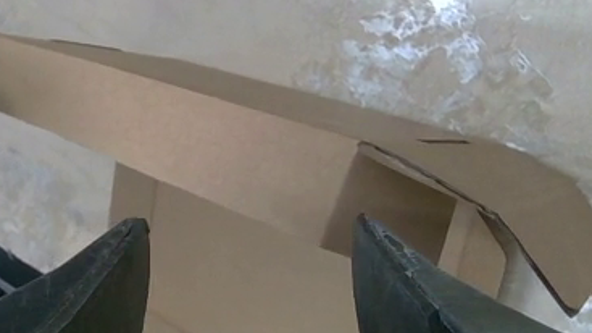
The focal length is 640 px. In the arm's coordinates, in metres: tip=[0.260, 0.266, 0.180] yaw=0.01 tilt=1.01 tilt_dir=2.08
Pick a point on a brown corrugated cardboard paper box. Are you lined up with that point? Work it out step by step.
Brown corrugated cardboard paper box: at (249, 175)
Spot straight below the gripper: (309, 216)
Offset right in the image ≈ -0.020 m
Offset up in the image ≈ 0.009 m
Image right, in the arm's axes = (cos(yaw), sin(yaw)) = (cos(0.01), sin(0.01)) = (1.000, 0.010)
Image up, in the arm's axes = (-sin(yaw), cos(yaw)) = (-0.010, 1.000)
Move = offset right × image right + offset up × image up = -0.020 × (1.000, 0.010) + 0.009 × (-0.010, 1.000) = (-0.020, 0.009) m
Goal = tip + move = (0.260, 0.266) + (-0.020, 0.009) = (0.240, 0.275) m
Length of the move = √((-0.020)² + 0.009²) = 0.022 m
Lined up (within 0.02 m)? 0.022 ≥ 0.02, so no
